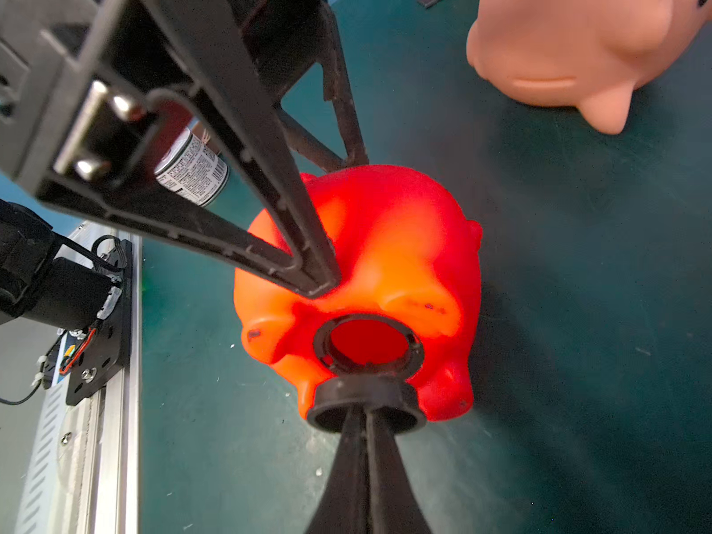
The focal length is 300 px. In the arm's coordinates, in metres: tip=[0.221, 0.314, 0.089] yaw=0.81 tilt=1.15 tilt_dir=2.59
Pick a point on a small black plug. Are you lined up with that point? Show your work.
Small black plug: pixel (366, 402)
Going straight down, the gripper lands at: (420, 451)
Error right in the image ≈ 0.007 m (measured in the arm's xy plane; from this camera angle, the point appears left of the landing spot)
Error up in the image ≈ 0.004 m
Image right, in the arm's axes = (cos(yaw), sin(yaw)) = (cos(0.81), sin(0.81)) = (0.689, 0.724)
Image up, in the arm's axes = (-sin(yaw), cos(yaw)) = (-0.724, 0.689)
Move = error right * image right + error up * image up = 0.007 * (0.689, 0.724) + 0.004 * (-0.724, 0.689) = (0.002, 0.008) m
Goal = tip + move = (0.221, 0.314) + (0.002, 0.008) = (0.223, 0.322) m
Length of the move = sqrt(0.002^2 + 0.008^2) = 0.008 m
Lined up (within 0.02 m)? 0.008 < 0.02, so yes
